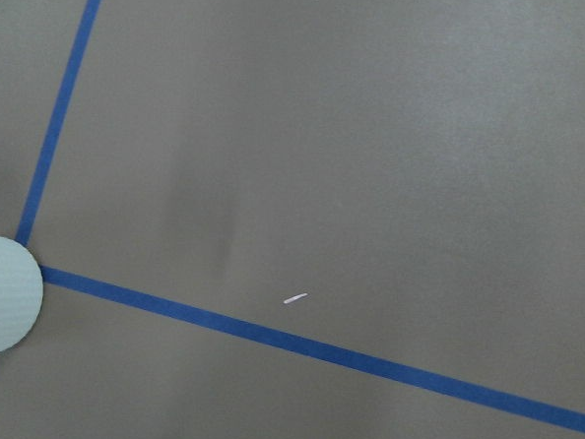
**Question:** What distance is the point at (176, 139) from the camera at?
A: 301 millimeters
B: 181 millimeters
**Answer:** A

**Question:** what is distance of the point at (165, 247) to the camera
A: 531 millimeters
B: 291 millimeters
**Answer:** B

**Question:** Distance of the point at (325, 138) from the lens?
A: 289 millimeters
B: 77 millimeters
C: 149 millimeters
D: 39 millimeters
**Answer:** A

